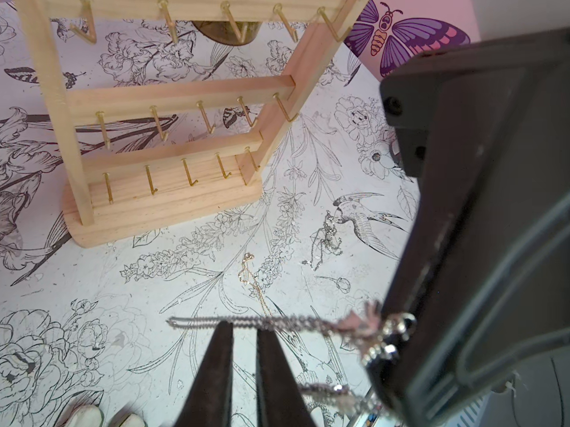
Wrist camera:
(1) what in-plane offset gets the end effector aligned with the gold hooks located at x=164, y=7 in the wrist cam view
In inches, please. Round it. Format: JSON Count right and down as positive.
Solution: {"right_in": -2, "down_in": -3}
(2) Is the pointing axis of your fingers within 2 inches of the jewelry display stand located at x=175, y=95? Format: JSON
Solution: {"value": false}
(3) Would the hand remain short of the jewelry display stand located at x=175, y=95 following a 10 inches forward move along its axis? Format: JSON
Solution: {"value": false}
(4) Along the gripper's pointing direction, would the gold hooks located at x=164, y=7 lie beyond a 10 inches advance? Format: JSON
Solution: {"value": false}
